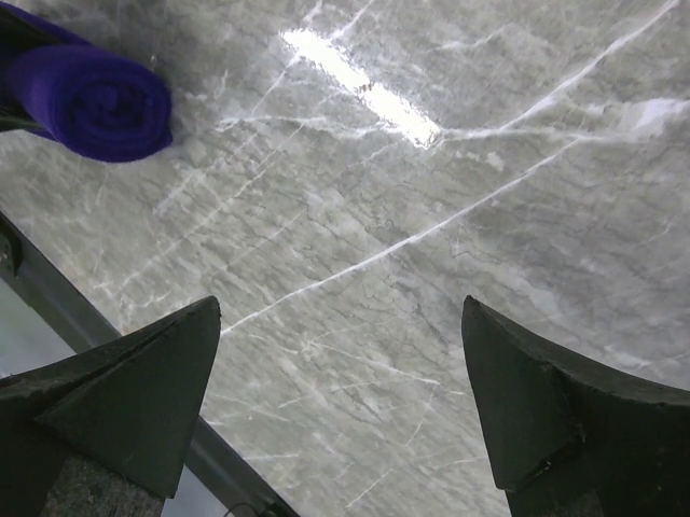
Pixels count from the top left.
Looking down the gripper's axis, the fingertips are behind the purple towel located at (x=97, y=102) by 13 cm.
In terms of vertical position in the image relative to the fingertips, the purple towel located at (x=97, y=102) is further up.
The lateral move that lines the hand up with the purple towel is 14 cm to the left.
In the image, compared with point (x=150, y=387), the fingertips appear higher.
